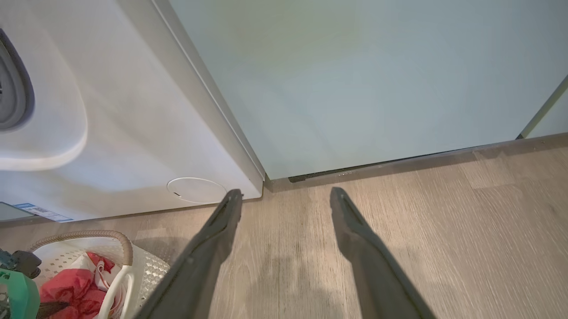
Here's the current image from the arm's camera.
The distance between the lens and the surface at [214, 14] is 173 mm.
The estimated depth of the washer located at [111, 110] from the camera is 245 mm.
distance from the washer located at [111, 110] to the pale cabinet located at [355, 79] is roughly 276 mm
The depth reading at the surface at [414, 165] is 441 mm.
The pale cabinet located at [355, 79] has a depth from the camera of 230 mm.
